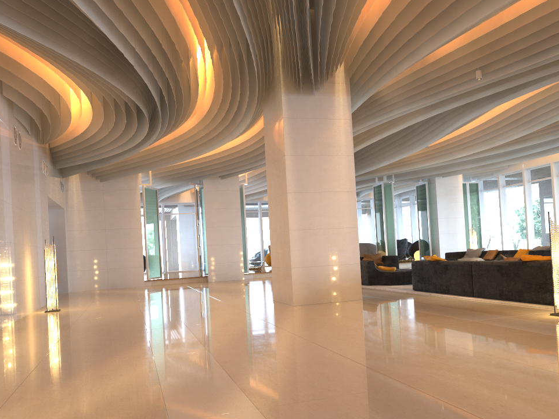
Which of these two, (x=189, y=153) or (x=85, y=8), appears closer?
(x=85, y=8)

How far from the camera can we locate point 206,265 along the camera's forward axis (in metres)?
17.9

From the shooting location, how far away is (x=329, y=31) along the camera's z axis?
22.0ft

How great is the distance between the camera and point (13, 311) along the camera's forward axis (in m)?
8.51

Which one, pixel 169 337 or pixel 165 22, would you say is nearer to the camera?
pixel 169 337

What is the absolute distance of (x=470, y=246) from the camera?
16.6 m

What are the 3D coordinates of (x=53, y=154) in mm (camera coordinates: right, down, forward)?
(-5971, -1454, 13991)

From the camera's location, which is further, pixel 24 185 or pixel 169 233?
pixel 169 233

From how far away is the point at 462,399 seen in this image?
113 inches

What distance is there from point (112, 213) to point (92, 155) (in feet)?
14.0

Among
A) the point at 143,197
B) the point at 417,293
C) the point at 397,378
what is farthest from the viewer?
the point at 143,197

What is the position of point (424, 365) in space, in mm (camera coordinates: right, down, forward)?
(1079, 1163, 3744)

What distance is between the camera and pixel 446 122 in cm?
1199

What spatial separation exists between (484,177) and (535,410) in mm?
20119

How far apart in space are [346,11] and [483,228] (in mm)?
16870

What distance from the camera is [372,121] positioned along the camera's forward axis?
10.9 meters

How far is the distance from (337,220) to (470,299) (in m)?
2.49

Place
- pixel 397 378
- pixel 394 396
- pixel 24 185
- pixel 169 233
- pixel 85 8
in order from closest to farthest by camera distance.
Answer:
pixel 394 396
pixel 397 378
pixel 85 8
pixel 24 185
pixel 169 233

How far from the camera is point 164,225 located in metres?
24.7

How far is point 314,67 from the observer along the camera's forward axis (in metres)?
8.89

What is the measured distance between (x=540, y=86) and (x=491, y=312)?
476 centimetres

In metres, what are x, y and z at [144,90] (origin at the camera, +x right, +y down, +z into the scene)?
(-2.31, -2.04, 9.11)

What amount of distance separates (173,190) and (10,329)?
45.7 ft
